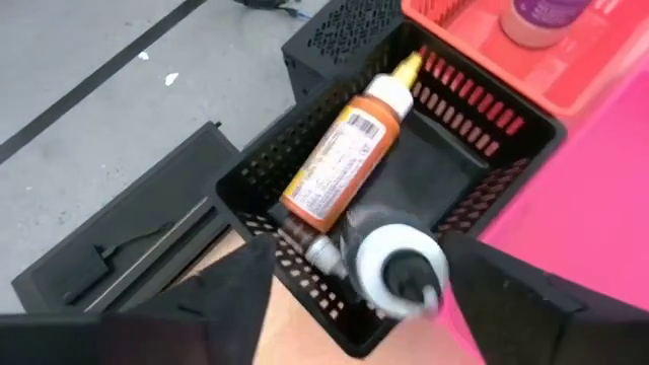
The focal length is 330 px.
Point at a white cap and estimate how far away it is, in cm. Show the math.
Location: (386, 87)
Edges: (373, 80), (410, 108)
Size in the image = √((410 − 373)² + (108 − 80)²) = 46 px
Actual size ≈ 2.7 cm
Depth = focal length × actual size ÷ size in the image = 330 × 2.7 ÷ 46 = 19.4 cm
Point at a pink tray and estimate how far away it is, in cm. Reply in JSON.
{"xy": [571, 226], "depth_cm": 20.1}
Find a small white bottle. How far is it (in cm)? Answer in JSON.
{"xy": [537, 20], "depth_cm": 21.5}
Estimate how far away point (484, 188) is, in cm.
18.9
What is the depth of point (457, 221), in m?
0.17
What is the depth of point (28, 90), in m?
1.26
